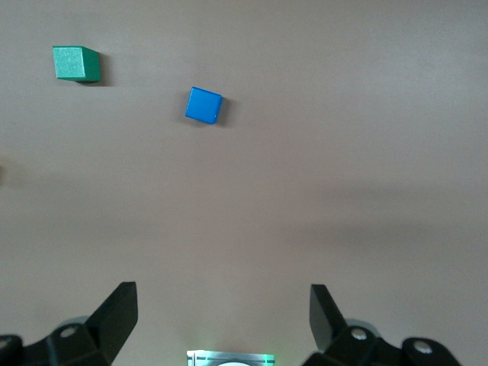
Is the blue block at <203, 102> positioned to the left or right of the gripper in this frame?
left
